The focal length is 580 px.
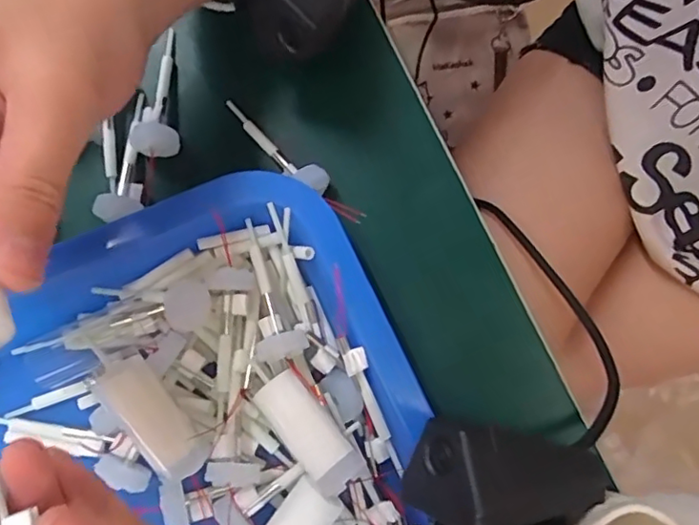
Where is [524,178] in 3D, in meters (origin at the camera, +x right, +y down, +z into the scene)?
(0.116, -0.056, 0.384)

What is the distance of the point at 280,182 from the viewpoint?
238 mm

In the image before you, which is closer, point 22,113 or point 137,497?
point 22,113

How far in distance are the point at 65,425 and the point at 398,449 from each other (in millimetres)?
136

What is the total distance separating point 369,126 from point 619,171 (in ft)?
0.664

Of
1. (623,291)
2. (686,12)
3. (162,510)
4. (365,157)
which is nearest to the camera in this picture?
(162,510)

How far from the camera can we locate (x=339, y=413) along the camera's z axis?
9.47 inches

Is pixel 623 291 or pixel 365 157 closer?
pixel 365 157

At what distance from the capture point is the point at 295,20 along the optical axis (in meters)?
0.215

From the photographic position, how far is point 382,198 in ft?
0.875

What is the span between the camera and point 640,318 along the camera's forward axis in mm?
419

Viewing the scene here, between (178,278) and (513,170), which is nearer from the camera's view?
(178,278)

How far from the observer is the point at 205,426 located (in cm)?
24.0

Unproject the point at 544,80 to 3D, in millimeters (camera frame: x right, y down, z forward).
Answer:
(139, -130, 416)

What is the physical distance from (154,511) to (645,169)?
34.4 cm

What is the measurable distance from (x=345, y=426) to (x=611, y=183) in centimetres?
25.5

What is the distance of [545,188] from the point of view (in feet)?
1.249

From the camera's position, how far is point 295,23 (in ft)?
0.709

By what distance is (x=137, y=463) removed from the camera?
23.0 centimetres

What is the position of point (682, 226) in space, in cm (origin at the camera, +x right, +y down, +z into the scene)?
(22.5, -2.4, 39.3)

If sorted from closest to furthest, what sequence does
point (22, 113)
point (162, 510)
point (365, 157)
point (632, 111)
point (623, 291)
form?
point (22, 113)
point (162, 510)
point (365, 157)
point (632, 111)
point (623, 291)

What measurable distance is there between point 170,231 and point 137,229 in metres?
0.012
